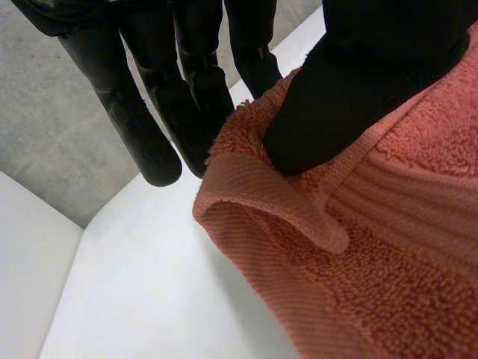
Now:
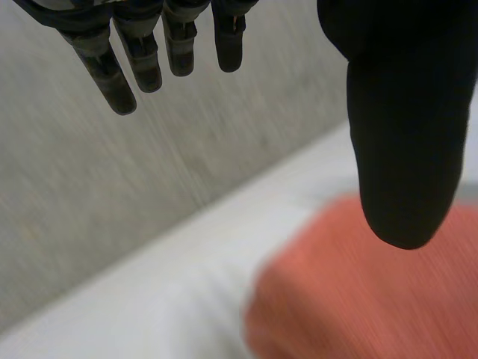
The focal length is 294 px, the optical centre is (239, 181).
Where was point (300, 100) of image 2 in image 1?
out of view
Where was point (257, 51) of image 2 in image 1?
out of view
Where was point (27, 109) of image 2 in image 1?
out of view
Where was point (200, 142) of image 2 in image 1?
out of view
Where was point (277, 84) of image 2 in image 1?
out of view
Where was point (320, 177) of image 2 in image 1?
out of view
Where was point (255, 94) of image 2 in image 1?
out of view
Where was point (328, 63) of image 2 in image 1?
out of view
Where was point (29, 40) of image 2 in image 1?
out of view
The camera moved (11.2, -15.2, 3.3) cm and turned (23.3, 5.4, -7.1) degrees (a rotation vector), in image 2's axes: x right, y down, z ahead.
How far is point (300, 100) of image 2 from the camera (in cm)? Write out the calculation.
Match in image 1: out of view, so can't triangulate
Estimated depth: about 76.9 cm
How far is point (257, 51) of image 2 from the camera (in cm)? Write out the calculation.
Match in image 1: out of view, so can't triangulate
Estimated depth: about 70.3 cm
